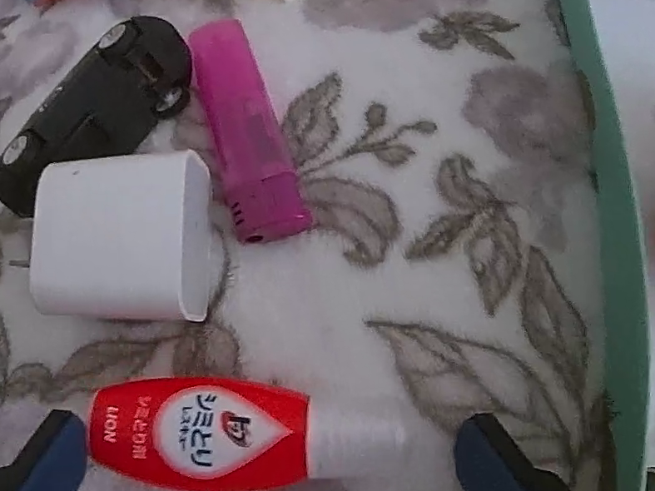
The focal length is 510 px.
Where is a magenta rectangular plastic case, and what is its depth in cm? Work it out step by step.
Position in the image: (250, 136)
Opposite edges: (212, 143), (277, 120)
Span in the image = sqrt((277 - 212)^2 + (143 - 120)^2) = 69 px
Real span ≈ 2.0 cm
Depth = focal length * real span / span in the image = 510 * 2.0 / 69 = 14.8 cm
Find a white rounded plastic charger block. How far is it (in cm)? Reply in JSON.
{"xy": [121, 249], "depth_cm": 11.8}
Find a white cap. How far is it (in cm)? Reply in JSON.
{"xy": [353, 439], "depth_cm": 10.7}
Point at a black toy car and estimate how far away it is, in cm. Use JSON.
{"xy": [101, 107], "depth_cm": 14.0}
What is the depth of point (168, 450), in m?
0.108
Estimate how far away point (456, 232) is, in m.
0.131
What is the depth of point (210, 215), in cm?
14.6
